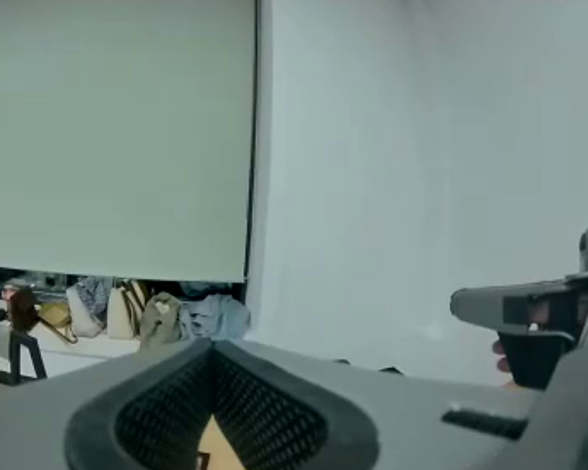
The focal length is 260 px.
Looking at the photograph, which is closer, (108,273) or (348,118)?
(108,273)

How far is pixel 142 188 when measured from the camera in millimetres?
1080

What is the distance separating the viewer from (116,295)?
92.9 cm

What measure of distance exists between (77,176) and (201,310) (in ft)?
3.12

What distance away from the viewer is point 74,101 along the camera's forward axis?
2.831 feet

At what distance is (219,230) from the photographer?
4.194ft

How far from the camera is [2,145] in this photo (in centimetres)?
70.6

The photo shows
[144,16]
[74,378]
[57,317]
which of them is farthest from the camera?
[144,16]

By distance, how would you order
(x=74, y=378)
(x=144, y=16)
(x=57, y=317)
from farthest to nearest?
(x=144, y=16) → (x=57, y=317) → (x=74, y=378)

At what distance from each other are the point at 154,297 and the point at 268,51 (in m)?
1.39

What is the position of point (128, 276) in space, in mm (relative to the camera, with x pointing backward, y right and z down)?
(-1099, -815, 229)

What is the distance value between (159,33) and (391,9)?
1.57 meters

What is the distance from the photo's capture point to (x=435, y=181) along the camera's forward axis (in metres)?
1.62

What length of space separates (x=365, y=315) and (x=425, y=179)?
89.2 centimetres

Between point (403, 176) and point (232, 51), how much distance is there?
47.55 inches

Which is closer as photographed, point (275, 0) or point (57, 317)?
point (57, 317)

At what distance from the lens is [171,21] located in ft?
3.38

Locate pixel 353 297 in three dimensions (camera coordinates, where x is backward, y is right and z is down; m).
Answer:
(-1.427, 0.328, 0.335)

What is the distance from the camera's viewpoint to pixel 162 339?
95.2cm

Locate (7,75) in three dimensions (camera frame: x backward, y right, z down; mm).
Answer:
(-649, -1469, -876)

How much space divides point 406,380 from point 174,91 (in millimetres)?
1430

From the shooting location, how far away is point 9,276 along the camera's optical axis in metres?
0.83
